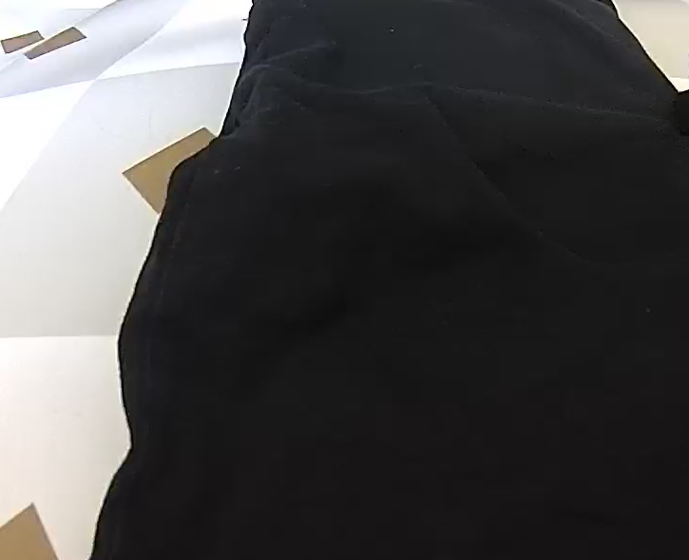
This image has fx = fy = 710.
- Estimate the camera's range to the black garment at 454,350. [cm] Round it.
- 17 centimeters.
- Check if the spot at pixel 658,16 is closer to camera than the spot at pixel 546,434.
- No.
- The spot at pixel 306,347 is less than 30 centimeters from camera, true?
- Yes.
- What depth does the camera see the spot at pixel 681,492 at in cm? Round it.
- 14 centimeters.
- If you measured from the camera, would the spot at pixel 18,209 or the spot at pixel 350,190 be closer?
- The spot at pixel 350,190.
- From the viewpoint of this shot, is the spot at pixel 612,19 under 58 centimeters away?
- Yes.
